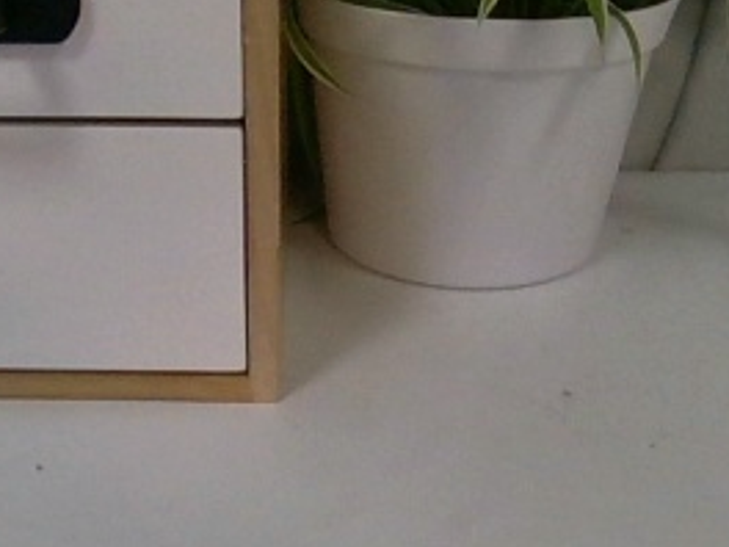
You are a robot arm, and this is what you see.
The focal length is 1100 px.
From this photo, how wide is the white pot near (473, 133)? approximately 14.0 centimeters
